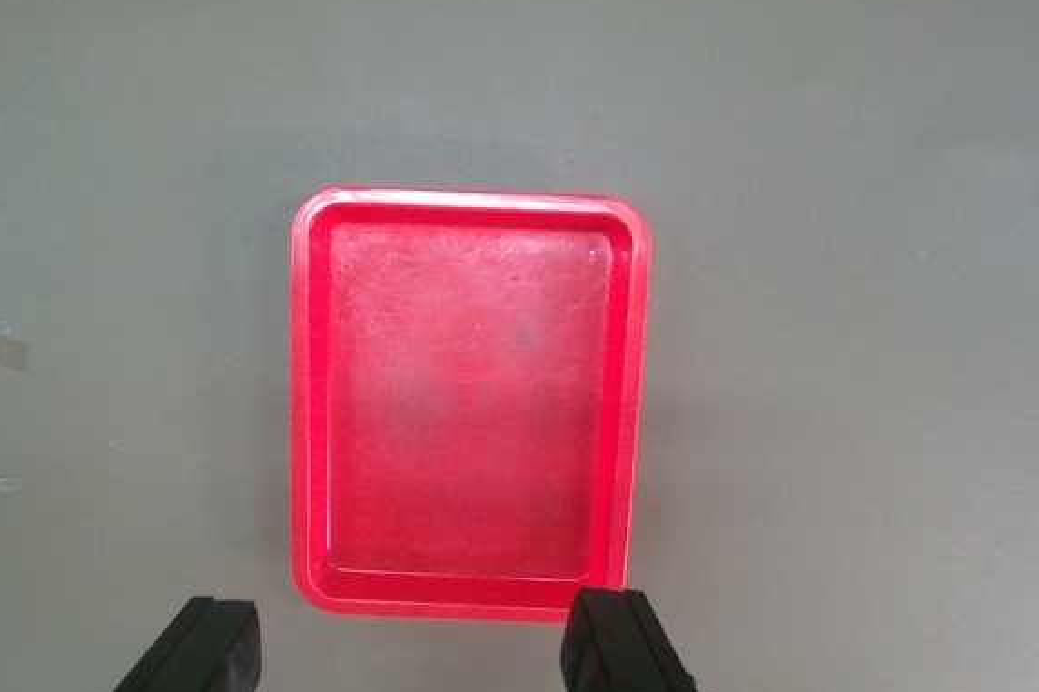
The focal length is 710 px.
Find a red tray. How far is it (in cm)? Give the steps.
Location: (467, 326)
Opposite edges: (457, 616), (473, 193)
Span in pixels = sqrt((473 - 457)^2 + (616 - 193)^2) = 423 px
True span: about 33.1 cm
Depth = focal length * true span / span in pixels = 710 * 33.1 / 423 = 55.6 cm
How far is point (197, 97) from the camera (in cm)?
53.6
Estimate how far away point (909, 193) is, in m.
0.533
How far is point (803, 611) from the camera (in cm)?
58.5
